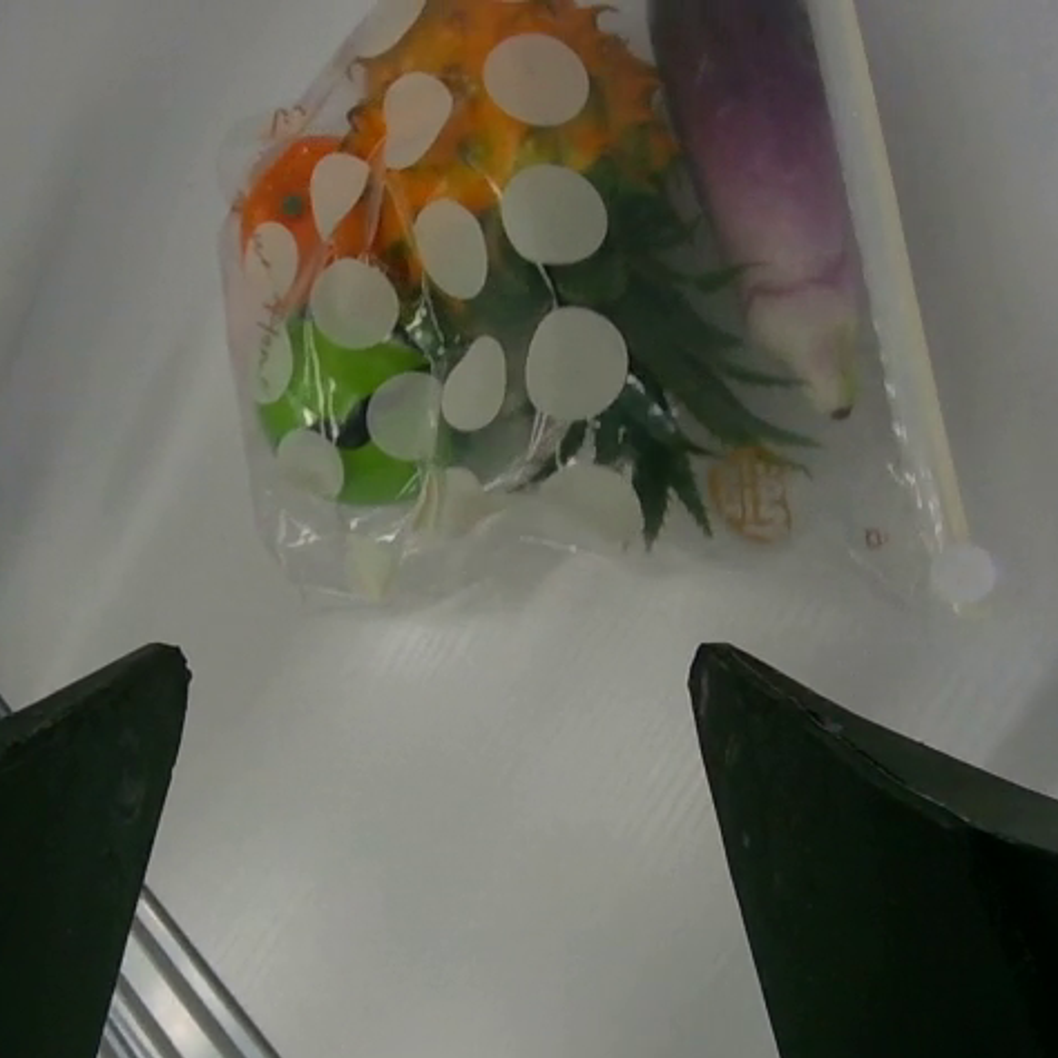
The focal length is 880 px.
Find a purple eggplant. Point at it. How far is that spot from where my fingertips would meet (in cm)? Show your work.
Where the fingertips would meet: pixel (435, 662), depth ~ 14.9 cm
Purple eggplant: pixel (737, 61), depth ~ 25.2 cm
Ahead = object depth - fingertip depth = 25.2 - 14.9 = 10.3 cm
Right of the fingertips ~ 8.5 cm
Down from the fingertips ~ -16.1 cm
Distance = sqrt(ahead**2 + right**2 + down**2) = sqrt(10.3**2 + 8.5**2 + (-16.1)**2) = 20.9 cm
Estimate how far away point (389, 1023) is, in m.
0.351
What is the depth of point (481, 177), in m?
0.243
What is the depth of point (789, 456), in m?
0.260
